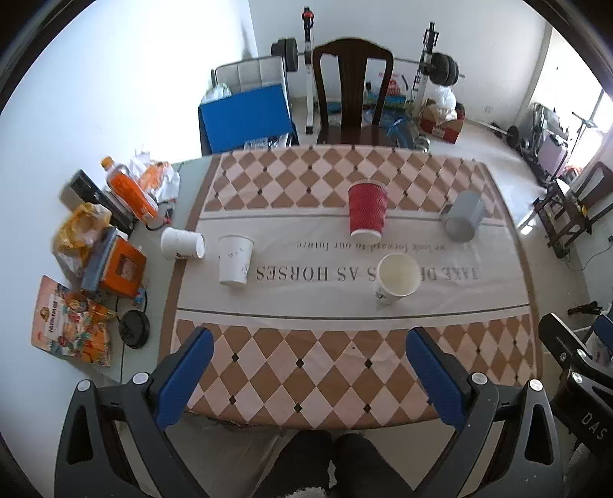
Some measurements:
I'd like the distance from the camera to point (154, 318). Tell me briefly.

Maybe 435mm.

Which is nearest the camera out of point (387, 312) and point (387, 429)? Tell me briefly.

point (387, 312)

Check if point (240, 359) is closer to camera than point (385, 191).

Yes

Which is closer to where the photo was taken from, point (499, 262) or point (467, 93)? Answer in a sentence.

The nearer one is point (499, 262).

